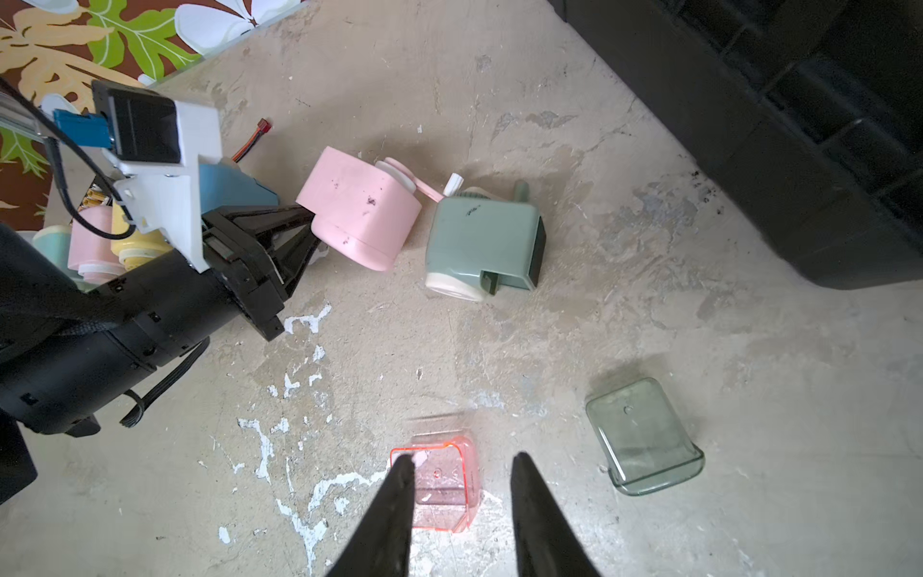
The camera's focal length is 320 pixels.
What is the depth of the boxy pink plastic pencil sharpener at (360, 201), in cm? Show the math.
Real size ≈ 9.3 cm
Edge pixels: (314, 167), (407, 236)
Apparent size = √((407 − 314)² + (236 − 167)²) = 116 px
Depth = focal length × real size / apparent size = 320 × 9.3 / 116 = 25.7 cm
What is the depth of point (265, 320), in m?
0.222
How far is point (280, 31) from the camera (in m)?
0.433
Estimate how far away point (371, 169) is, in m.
0.251
